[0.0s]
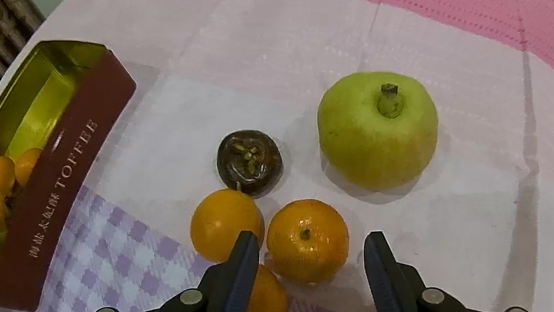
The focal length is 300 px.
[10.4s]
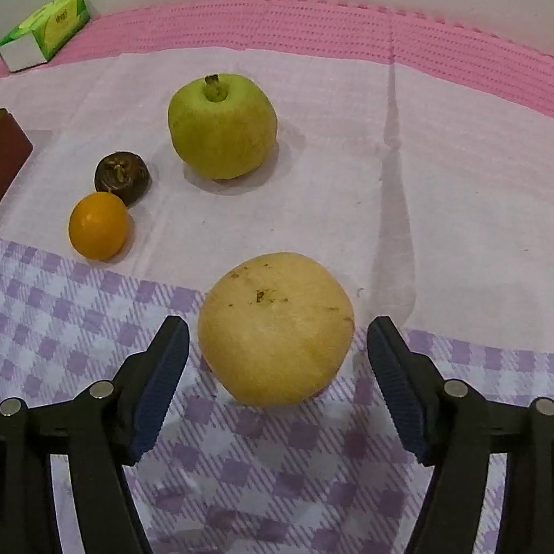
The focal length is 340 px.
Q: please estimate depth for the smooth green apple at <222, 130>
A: ~16.9 centimetres
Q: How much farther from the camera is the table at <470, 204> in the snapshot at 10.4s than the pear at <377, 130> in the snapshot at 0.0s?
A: 6.9 centimetres
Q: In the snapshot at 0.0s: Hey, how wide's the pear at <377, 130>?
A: ~5.8 centimetres
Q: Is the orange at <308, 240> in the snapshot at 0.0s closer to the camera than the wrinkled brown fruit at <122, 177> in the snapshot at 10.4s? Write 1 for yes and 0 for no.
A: 1
